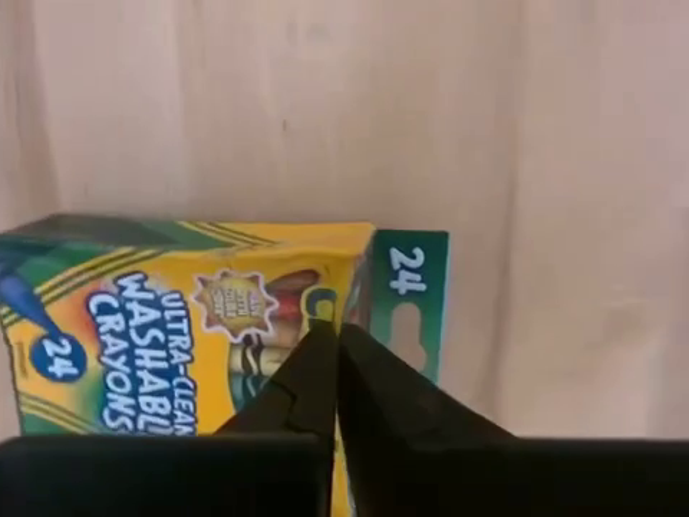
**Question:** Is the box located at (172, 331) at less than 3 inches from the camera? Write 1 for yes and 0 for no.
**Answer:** 0

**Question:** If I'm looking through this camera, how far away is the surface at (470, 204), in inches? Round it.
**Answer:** 5 inches.

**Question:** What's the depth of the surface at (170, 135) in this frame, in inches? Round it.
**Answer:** Maybe 5 inches.

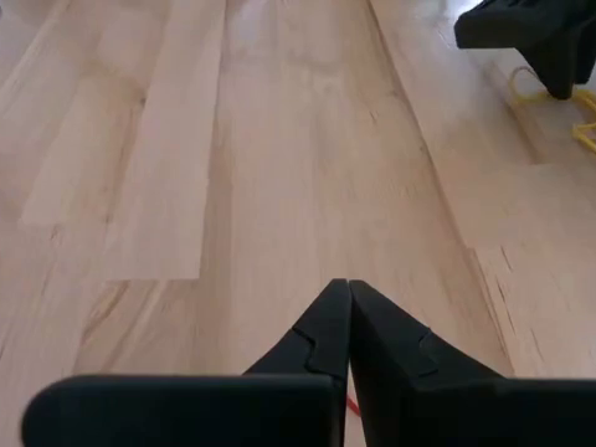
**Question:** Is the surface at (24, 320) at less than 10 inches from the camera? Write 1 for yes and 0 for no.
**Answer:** 1

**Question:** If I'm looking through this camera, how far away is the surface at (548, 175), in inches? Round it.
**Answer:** 10 inches.

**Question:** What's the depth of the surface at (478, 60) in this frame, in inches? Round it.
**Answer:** Maybe 13 inches.

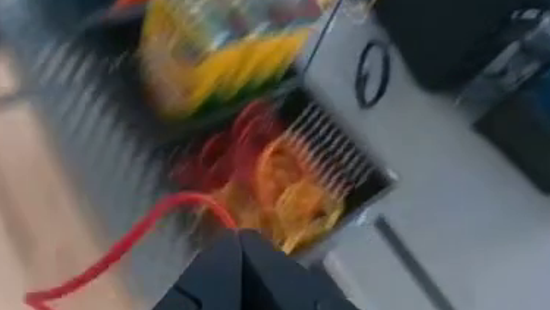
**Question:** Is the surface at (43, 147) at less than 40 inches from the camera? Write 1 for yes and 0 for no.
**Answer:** 1

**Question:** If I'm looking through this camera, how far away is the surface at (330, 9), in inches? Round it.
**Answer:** 99 inches.

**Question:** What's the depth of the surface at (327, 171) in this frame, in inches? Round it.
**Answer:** Maybe 15 inches.

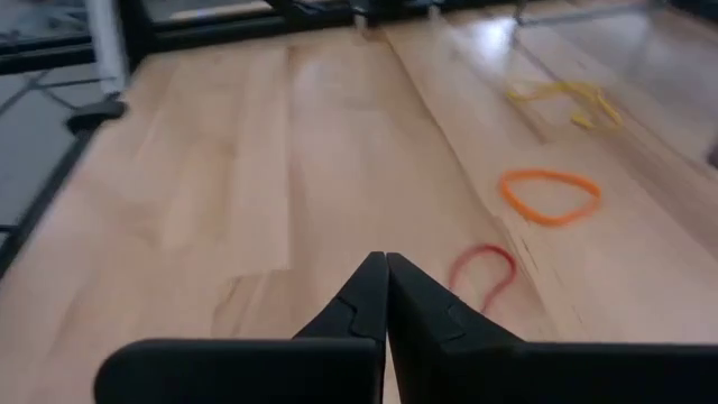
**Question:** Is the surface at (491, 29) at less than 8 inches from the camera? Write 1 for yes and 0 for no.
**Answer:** 0

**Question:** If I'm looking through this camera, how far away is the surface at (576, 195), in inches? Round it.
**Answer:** 10 inches.

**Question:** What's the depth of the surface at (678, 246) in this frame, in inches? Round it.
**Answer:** Maybe 9 inches.

